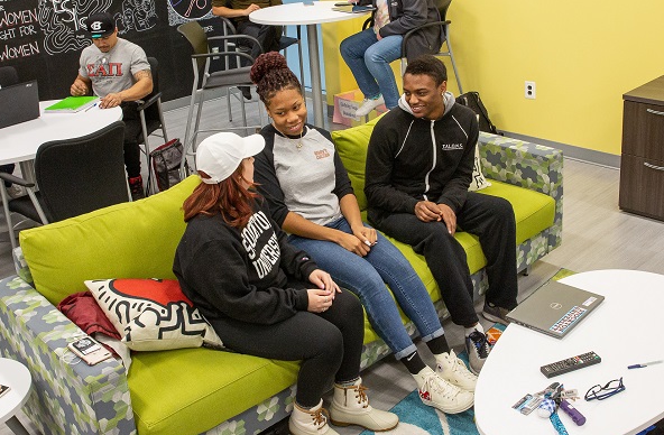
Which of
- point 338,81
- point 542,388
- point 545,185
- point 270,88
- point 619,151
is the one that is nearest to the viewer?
point 542,388

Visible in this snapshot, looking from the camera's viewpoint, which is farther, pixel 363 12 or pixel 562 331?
pixel 363 12

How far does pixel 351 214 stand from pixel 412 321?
1.65ft

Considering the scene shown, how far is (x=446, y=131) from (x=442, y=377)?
1.04m

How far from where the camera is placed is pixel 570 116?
5605mm

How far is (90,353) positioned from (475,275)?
1.73 m

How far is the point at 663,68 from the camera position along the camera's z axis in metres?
5.03

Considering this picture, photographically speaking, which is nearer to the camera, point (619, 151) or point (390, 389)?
point (390, 389)

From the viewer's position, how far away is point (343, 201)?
3.54 metres

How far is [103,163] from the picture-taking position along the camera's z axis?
13.3ft

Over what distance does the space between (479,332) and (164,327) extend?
1.29 meters

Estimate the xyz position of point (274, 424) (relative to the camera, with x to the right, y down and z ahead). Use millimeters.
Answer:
(-208, 743, 3091)

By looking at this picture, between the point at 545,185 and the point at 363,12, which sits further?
the point at 363,12

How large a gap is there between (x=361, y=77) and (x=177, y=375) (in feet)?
12.3

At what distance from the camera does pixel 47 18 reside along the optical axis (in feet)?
21.4

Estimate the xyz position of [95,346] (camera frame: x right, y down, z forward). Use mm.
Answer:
(-733, 402, 2650)

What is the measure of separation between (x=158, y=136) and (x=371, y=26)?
71.0 inches

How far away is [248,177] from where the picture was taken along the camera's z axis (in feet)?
9.65

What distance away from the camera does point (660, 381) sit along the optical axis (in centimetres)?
255

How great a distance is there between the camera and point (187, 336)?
2880 millimetres

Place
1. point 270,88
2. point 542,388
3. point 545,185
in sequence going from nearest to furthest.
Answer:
point 542,388 → point 270,88 → point 545,185

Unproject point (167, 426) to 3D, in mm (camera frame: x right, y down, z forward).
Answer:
(-508, 647, 2652)

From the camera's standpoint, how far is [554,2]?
5.44m
